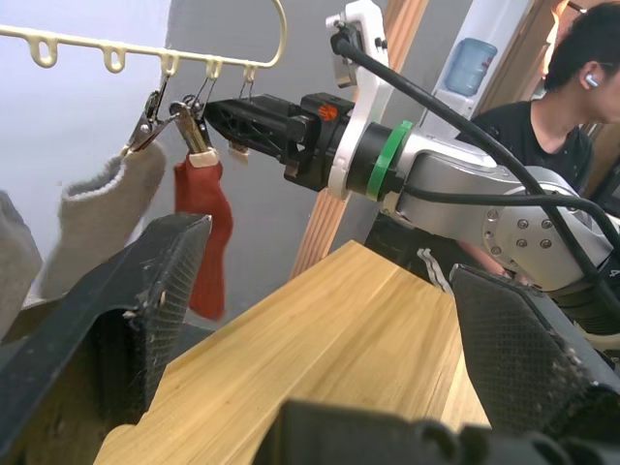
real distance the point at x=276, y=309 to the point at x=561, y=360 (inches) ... 17.4
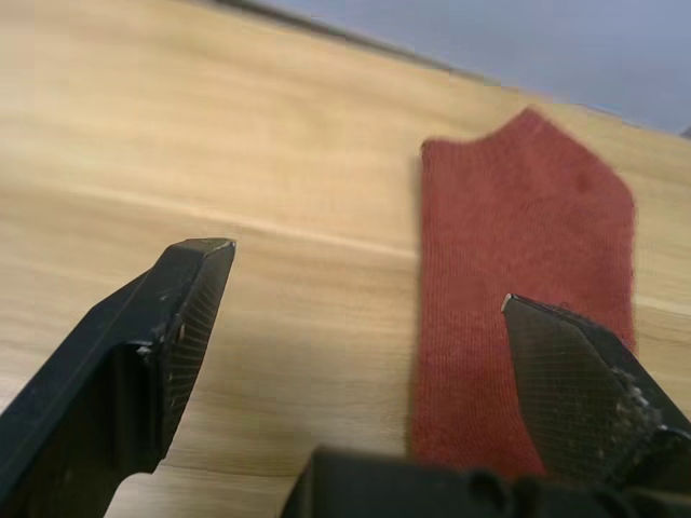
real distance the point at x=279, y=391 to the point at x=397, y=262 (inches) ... 2.4
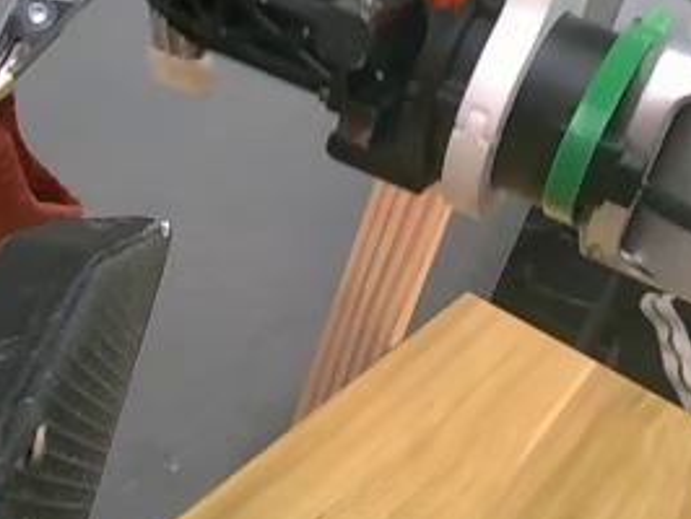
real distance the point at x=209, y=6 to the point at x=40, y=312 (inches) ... 7.3
